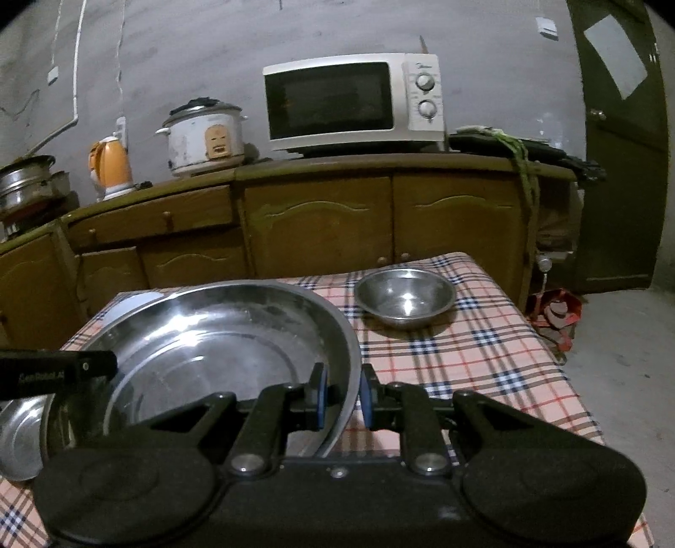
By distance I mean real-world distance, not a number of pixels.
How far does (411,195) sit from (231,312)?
612mm

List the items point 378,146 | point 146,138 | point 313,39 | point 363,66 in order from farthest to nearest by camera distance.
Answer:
1. point 146,138
2. point 313,39
3. point 378,146
4. point 363,66

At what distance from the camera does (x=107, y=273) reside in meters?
0.883

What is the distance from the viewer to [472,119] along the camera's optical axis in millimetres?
1022

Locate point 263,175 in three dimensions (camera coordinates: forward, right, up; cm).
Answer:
(72.3, -18.8, 29.8)

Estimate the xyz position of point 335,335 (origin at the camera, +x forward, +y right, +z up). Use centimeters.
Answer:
(17.8, -0.2, -2.3)

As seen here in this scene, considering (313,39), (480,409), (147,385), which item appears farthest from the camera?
(313,39)

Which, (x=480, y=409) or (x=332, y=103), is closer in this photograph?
(x=480, y=409)

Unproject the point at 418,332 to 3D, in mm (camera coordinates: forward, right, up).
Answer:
(481, 125, -58)

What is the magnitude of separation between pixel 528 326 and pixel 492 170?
0.425 meters

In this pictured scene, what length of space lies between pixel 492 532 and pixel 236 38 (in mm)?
1497

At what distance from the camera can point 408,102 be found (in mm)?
676

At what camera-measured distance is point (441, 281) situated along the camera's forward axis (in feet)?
1.736

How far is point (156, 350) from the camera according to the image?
0.207 m

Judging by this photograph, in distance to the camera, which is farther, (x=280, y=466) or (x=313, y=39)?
(x=313, y=39)

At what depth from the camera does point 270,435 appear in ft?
0.217

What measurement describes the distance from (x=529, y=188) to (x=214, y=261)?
0.860 meters

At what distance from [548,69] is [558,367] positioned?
1.330m

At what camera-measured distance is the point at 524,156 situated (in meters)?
0.616

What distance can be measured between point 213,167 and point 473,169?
2.505 feet

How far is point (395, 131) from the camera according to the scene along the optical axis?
71.9 cm

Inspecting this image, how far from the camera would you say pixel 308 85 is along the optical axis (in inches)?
26.87

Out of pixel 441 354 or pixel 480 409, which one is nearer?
pixel 480 409
